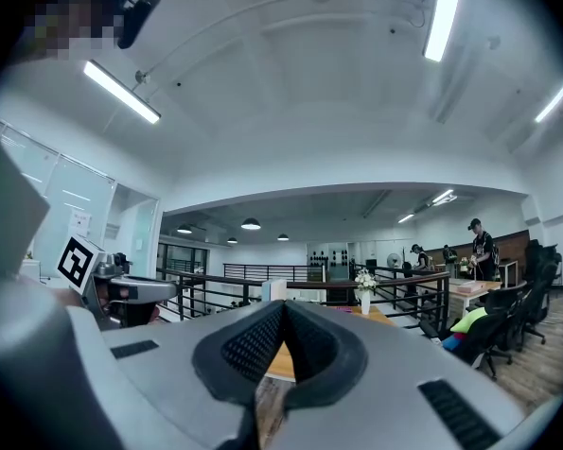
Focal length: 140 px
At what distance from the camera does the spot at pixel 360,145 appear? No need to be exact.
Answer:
1.69 m
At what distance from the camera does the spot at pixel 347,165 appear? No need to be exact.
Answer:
1.65 m
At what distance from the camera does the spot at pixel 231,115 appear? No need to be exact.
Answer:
2.18 m
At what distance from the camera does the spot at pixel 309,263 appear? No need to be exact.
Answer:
6.85 m
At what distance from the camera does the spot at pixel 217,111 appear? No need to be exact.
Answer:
2.03 m
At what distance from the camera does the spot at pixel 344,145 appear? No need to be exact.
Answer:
1.75 m
